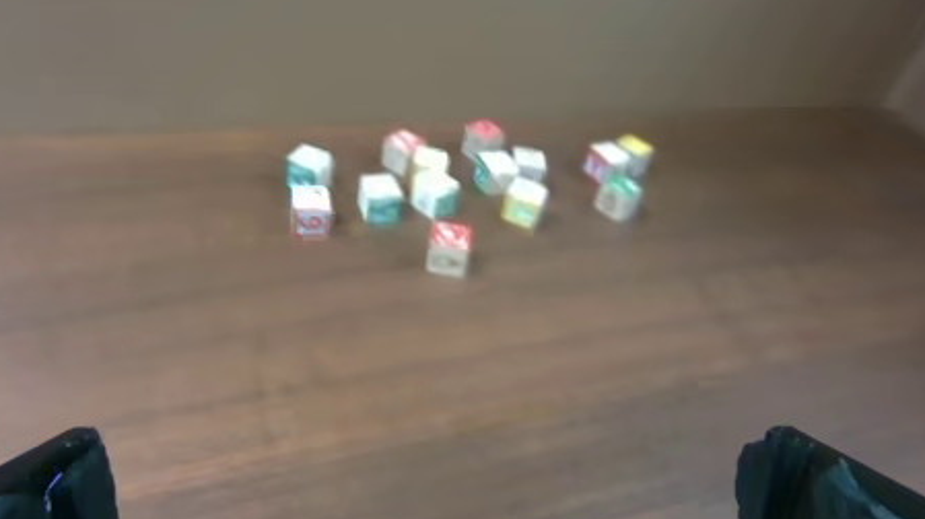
How much lateral travel brings the tool tip in line with the bee-marked cube at pixel <450, 235> (centimetres)? Round it.
1 centimeter to the right.
Would the hand remain short of the bee-marked cube at pixel <450, 235> following a 27 centimeters forward move along its axis?
a: No b: Yes
b: Yes
